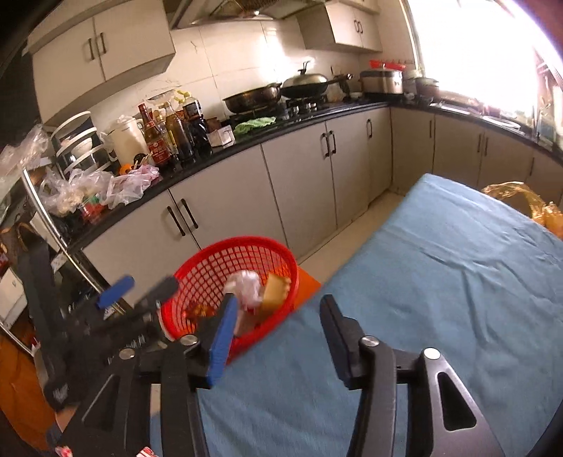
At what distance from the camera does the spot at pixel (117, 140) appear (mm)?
Its depth is about 639 millimetres.
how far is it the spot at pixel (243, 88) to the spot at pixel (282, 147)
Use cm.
My estimate is 66.6 centimetres.
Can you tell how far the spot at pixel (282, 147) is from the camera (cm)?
I'd estimate 85.2 centimetres.
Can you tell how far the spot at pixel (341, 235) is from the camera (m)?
1.372 metres or so.
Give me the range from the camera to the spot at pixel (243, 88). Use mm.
1094 millimetres.
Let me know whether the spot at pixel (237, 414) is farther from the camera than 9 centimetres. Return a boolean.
True
